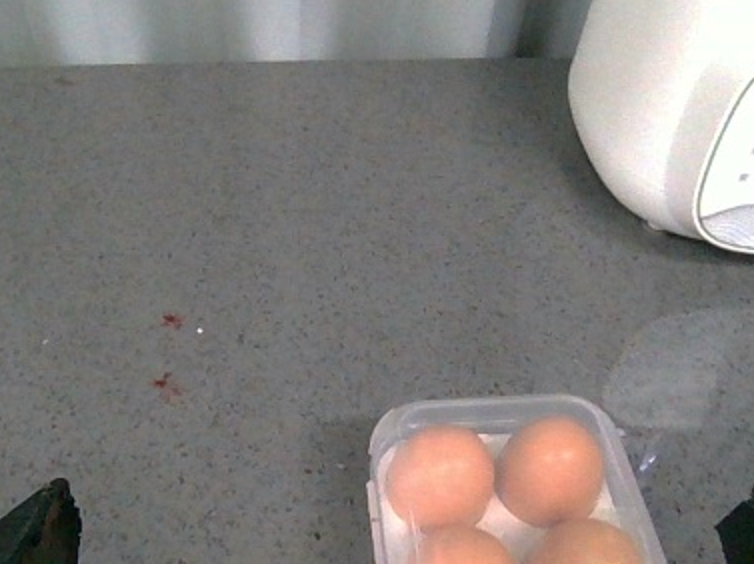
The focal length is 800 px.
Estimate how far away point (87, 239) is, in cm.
47.9
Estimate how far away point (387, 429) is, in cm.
31.4
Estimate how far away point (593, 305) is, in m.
0.452
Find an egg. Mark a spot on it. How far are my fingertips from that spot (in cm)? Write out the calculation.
Where the fingertips would meet: at (400, 512), depth ≈ 10.2 cm
Egg: at (553, 461), depth ≈ 30.6 cm
Forward = object depth - fingertip depth = 30.6 - 10.2 = 20.4 cm
Right of the fingertips ≈ 7.6 cm
Down from the fingertips ≈ 2.3 cm
Total distance = sqrt(forward^2 + right^2 + down^2) = sqrt(20.4^2 + 7.6^2 + 2.3^2) = 21.9 cm
